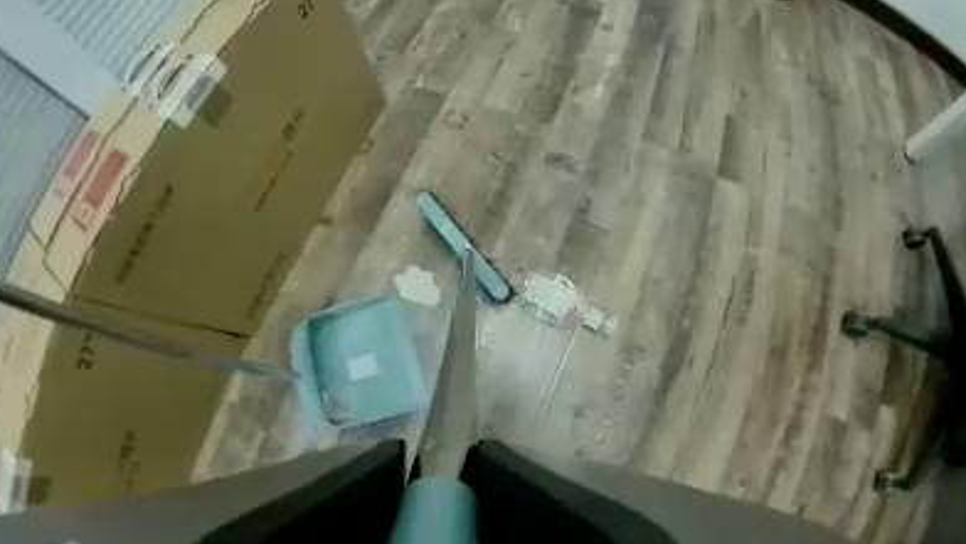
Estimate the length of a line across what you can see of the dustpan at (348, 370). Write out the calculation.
Physical span ≈ 24.8 cm
Opposite edges: (292, 380), (419, 359)
Span in pixels = sqrt((419 - 292)^2 + (380 - 359)^2) = 129 px
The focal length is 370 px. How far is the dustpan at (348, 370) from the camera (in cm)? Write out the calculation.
Distance = focal length * physical span / span in pixels = 370 * 24.8 / 129 = 71.1 cm
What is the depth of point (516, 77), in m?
0.89
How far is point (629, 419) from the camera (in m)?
0.63
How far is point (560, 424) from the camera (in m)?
0.65
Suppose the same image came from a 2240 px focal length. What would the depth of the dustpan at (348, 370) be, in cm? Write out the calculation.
Distance = focal length * physical span / span in pixels = 2240 * 24.8 / 129 = 430.6 cm
